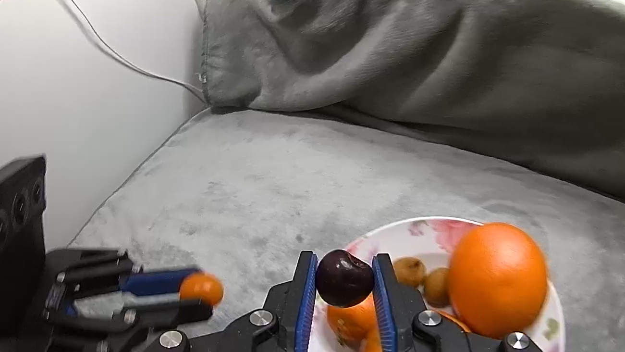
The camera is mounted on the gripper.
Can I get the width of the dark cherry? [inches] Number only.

1.0

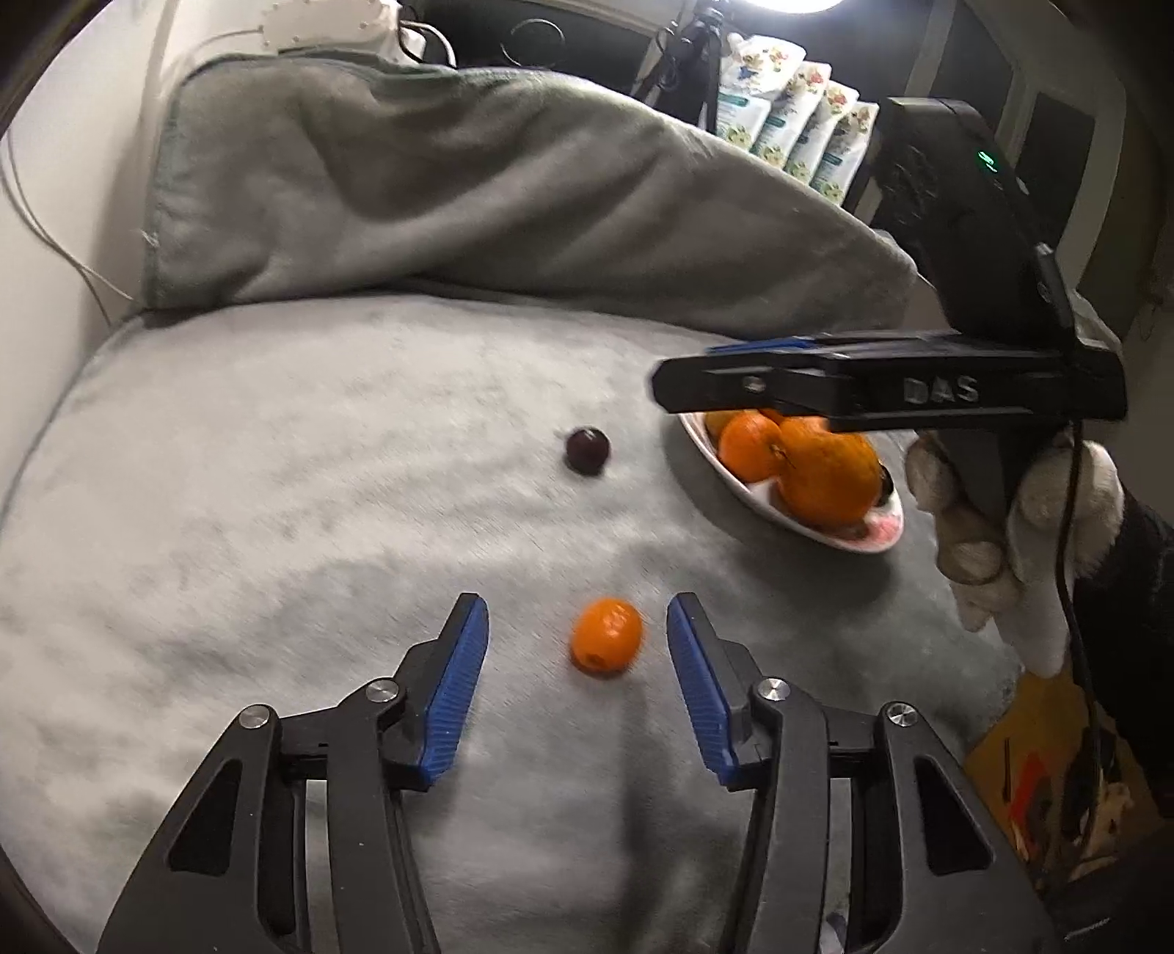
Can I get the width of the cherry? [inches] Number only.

0.9

